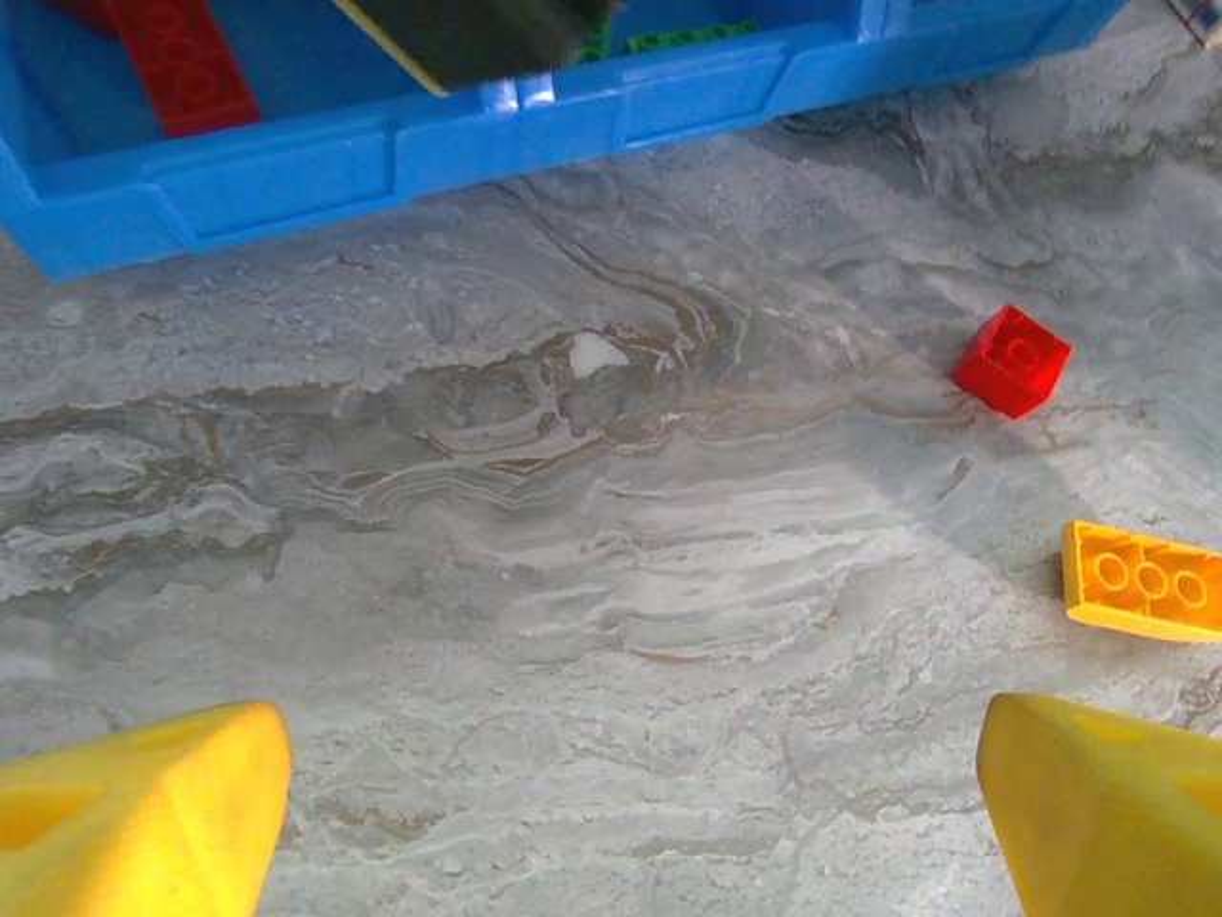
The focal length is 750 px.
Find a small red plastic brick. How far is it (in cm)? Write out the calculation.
Location: (1012, 367)
Edges: (986, 404), (1041, 324)
Span in pixels = sqrt((1041 - 986)^2 + (404 - 324)^2) = 97 px
Physical span ≈ 3.8 cm
Distance from the camera = focal length * physical span / span in pixels = 750 * 3.8 / 97 = 29.4 cm
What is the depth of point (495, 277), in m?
0.286
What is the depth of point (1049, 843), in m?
0.079
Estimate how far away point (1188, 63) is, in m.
0.421
